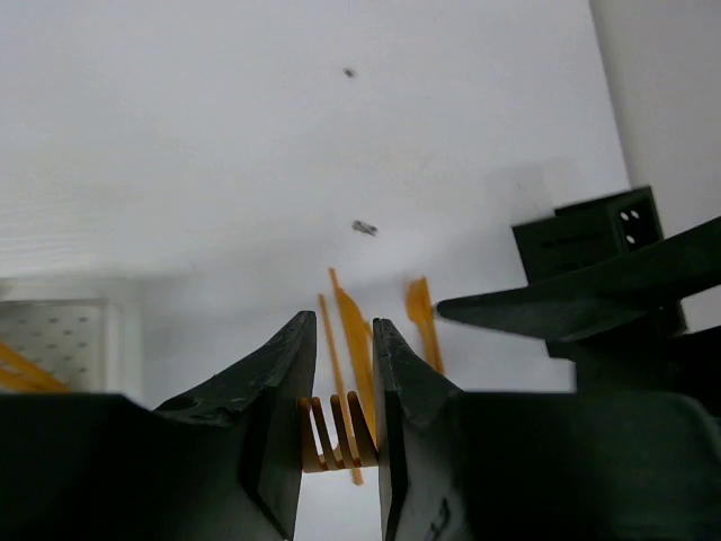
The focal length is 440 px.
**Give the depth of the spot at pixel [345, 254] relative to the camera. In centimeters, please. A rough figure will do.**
45

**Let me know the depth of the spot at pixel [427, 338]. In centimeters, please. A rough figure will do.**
49

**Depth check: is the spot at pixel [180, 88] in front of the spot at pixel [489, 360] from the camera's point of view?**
Yep.

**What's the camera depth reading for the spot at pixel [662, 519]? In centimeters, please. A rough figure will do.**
3

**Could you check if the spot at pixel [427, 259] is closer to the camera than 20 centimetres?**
Nope.

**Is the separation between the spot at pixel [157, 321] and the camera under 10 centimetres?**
Nope.

